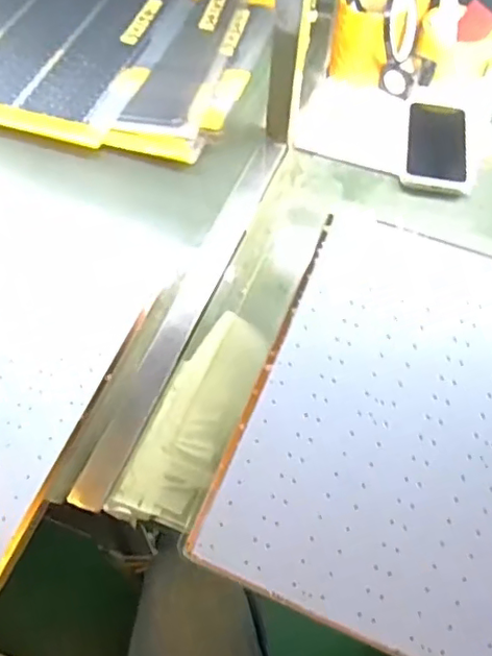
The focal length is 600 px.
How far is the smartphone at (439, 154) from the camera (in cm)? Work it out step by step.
Edges: (436, 104), (436, 192)
Actual size parallel to the image plane ≈ 10.5 cm
Size in pixels = 192 − 104 = 88 px
Distance = focal length × actual size ÷ size in pixels = 600 × 10.5 ÷ 88 = 71.6 cm
